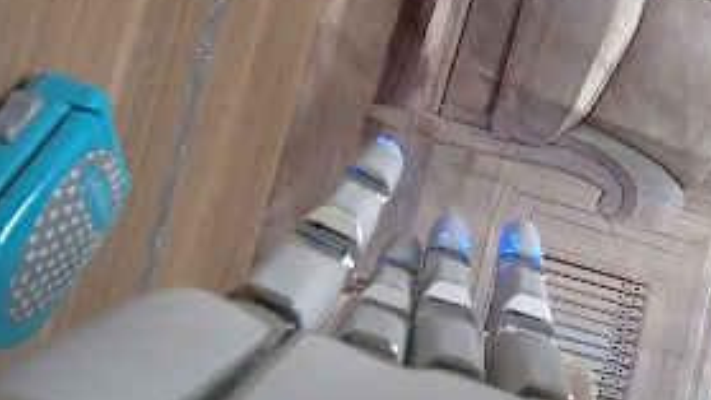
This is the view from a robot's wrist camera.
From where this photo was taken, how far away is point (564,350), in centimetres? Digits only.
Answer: 61.3
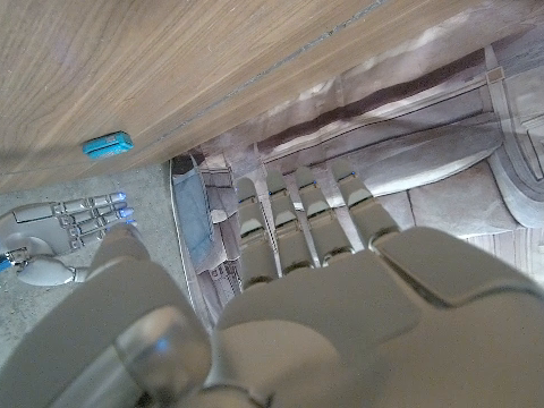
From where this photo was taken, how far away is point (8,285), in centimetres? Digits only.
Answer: 70.9
